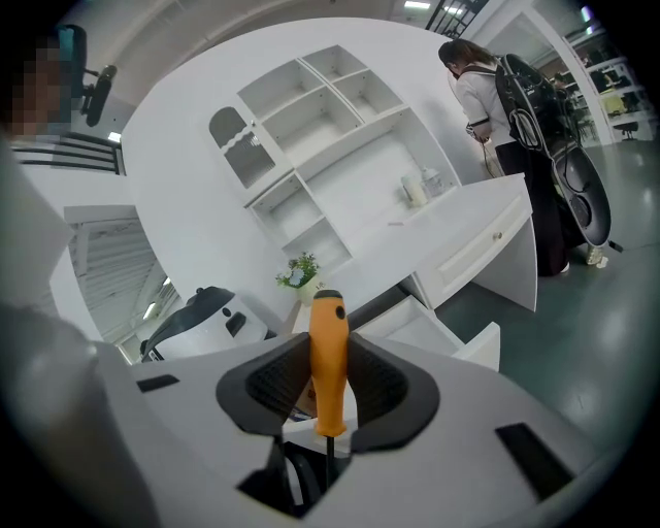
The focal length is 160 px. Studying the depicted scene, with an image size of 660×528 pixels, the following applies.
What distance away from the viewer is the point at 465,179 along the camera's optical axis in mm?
868

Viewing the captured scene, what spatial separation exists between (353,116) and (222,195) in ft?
3.051

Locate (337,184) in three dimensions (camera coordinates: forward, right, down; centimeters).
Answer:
(88.2, 4.1, -46.2)

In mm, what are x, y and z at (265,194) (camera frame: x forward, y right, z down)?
(661, -302, -308)

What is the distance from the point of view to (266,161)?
0.615 m

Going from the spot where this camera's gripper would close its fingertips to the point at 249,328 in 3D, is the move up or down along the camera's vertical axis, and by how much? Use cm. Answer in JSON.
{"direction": "down", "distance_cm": 30.6}

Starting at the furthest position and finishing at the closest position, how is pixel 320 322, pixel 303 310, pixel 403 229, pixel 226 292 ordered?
pixel 226 292 > pixel 403 229 > pixel 303 310 > pixel 320 322

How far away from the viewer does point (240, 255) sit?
973mm

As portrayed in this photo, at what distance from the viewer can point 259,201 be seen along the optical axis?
67.5 centimetres

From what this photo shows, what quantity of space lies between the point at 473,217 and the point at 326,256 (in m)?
0.769

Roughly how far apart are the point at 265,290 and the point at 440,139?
1649 mm

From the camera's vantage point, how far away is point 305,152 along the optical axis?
0.827 m

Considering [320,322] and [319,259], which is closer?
[320,322]

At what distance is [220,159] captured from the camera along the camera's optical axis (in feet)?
1.984

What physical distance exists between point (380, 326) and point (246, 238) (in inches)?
36.53

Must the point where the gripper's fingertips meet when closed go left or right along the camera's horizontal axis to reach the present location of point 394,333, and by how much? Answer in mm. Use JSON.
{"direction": "right", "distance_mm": 215}

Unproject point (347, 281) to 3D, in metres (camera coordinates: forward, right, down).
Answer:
(0.559, 0.058, 0.073)

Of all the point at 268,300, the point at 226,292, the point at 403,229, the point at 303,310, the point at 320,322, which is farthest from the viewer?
the point at 268,300

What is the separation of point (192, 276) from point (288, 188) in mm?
1063

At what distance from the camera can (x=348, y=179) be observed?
2.876 feet

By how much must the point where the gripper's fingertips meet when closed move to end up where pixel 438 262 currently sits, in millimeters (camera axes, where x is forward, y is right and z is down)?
(260, 293, -49)

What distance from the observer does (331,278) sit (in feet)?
2.222

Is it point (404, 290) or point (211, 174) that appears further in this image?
point (211, 174)

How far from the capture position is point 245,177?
63.0 centimetres

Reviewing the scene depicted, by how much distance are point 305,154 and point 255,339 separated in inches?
42.91

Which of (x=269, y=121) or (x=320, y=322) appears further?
(x=269, y=121)

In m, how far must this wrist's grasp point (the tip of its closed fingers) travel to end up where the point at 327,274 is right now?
0.651
